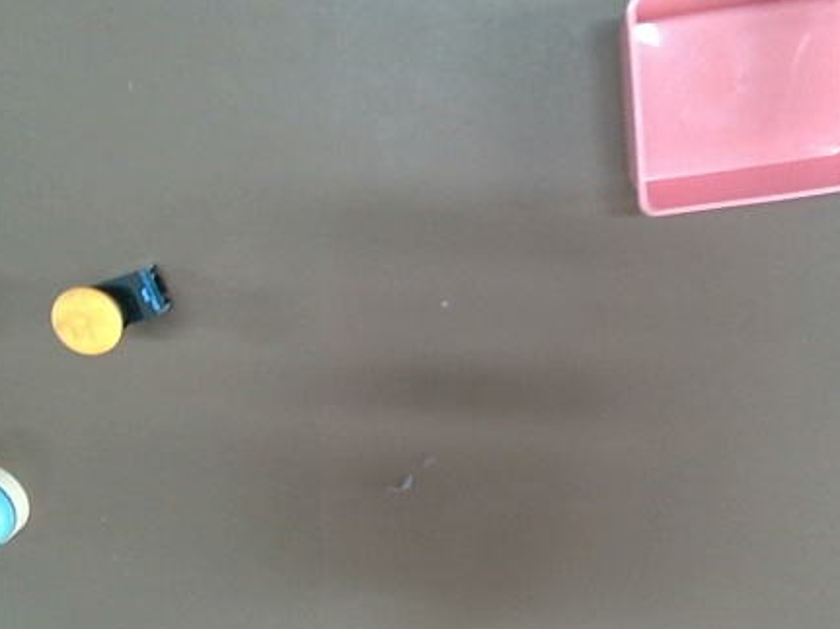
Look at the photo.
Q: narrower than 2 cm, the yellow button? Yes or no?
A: No
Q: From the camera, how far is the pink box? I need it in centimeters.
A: 44
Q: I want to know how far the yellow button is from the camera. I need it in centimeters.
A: 42
